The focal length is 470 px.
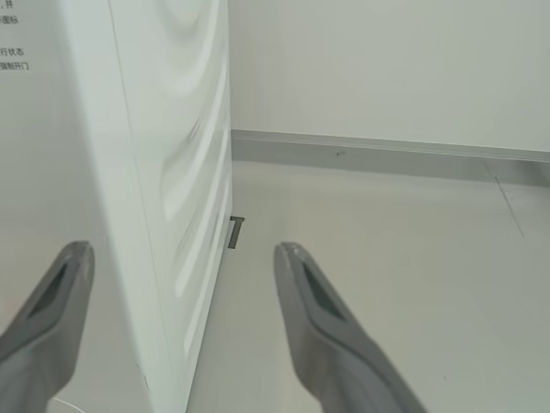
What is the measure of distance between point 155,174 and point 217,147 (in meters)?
0.286

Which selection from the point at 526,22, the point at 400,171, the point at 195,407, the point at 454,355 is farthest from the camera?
the point at 400,171

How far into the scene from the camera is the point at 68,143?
0.215 m

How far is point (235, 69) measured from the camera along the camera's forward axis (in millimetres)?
777

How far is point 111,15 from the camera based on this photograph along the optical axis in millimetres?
231

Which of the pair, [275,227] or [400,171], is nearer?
[275,227]

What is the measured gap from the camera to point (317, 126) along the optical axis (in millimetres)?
833

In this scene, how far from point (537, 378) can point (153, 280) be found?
478mm

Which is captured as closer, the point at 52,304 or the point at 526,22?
the point at 52,304

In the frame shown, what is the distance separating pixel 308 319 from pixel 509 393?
1.830 feet

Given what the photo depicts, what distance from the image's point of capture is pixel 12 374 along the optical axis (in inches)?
2.55

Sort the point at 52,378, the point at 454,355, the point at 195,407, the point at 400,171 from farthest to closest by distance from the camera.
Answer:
the point at 400,171, the point at 454,355, the point at 195,407, the point at 52,378

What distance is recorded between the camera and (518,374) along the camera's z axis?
58.6 centimetres

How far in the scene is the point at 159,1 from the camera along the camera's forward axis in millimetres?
314

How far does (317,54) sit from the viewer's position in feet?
2.487

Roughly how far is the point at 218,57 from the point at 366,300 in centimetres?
37.3

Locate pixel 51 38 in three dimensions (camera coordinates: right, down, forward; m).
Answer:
(-0.094, -0.073, 0.186)

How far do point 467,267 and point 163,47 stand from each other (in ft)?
1.857

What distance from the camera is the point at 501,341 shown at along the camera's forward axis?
0.623 m

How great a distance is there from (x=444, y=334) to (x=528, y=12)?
439 mm

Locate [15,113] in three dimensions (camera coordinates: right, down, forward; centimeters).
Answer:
(-12.4, -4.7, 20.5)

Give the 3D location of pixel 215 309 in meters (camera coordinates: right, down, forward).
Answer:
(-0.081, 0.138, 0.625)

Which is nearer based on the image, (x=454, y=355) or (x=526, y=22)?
(x=454, y=355)
